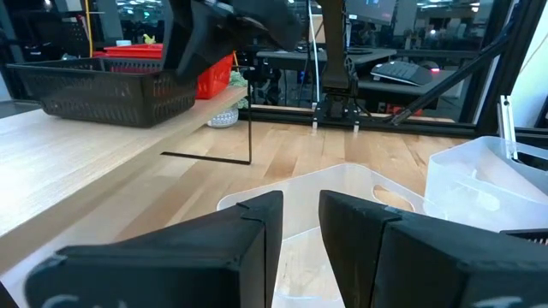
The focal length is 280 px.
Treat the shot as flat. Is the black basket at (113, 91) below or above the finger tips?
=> The black basket at (113, 91) appears above the finger tips in the shot.
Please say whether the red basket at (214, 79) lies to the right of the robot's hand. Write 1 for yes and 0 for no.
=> 0
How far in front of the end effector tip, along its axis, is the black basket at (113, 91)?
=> Along the tool axis, the black basket at (113, 91) sits beyond the tool tip by 15.7cm.
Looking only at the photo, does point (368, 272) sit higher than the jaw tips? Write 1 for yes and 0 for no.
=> 0.
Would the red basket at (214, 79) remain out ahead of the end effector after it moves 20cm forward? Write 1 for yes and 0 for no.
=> 1
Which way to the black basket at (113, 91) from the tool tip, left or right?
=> The black basket at (113, 91) is positioned to the gripper's left.
